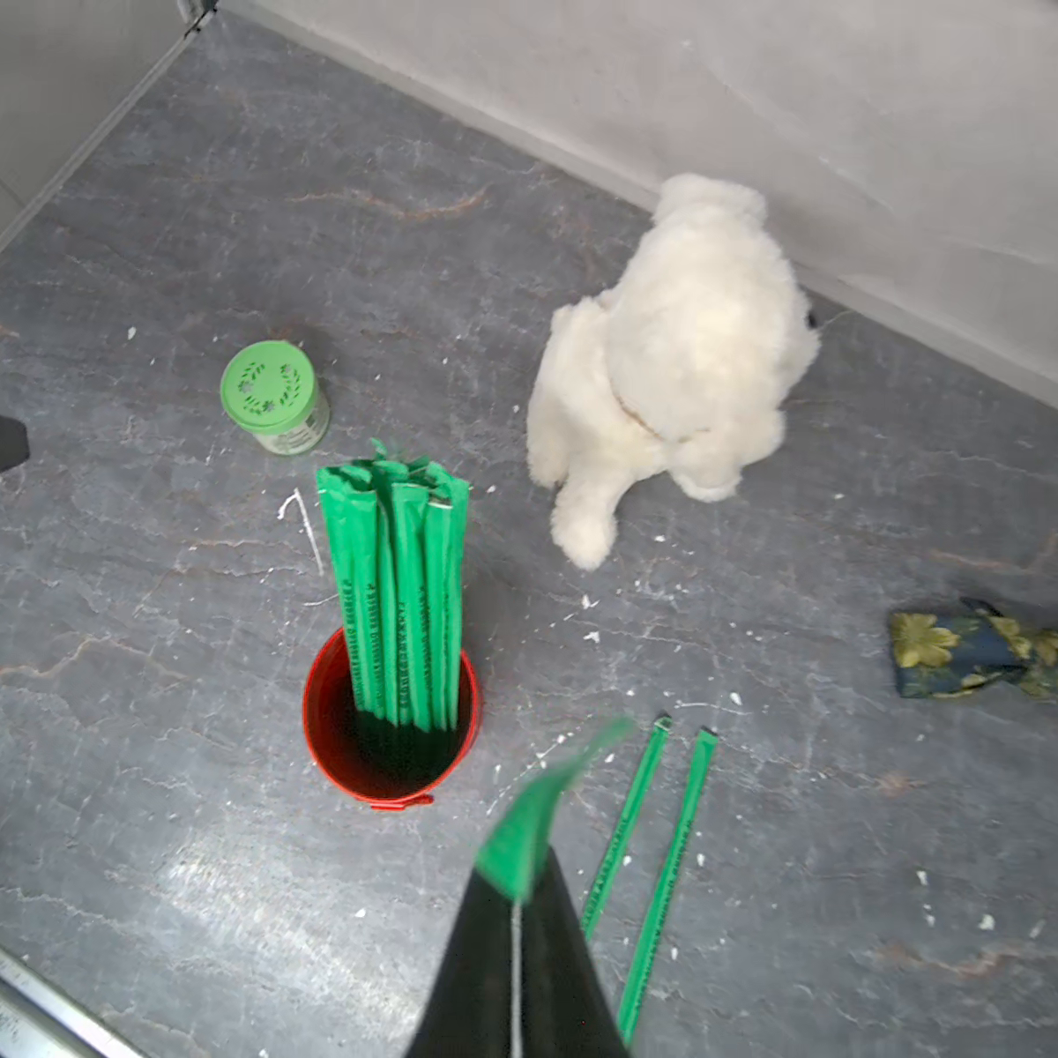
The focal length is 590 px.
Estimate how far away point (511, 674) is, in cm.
43.3
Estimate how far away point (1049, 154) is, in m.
0.398
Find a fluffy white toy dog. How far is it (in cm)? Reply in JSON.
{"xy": [670, 368], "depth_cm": 29.2}
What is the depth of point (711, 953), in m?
0.391
